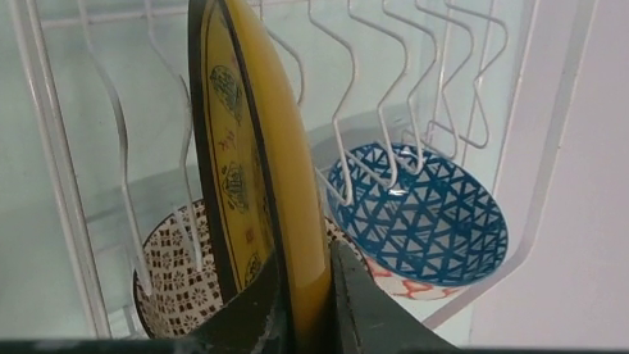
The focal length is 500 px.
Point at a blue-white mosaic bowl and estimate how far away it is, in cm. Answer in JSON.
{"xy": [420, 216], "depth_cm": 35.2}
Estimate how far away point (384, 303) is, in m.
0.093
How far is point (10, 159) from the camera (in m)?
0.217
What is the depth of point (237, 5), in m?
0.116
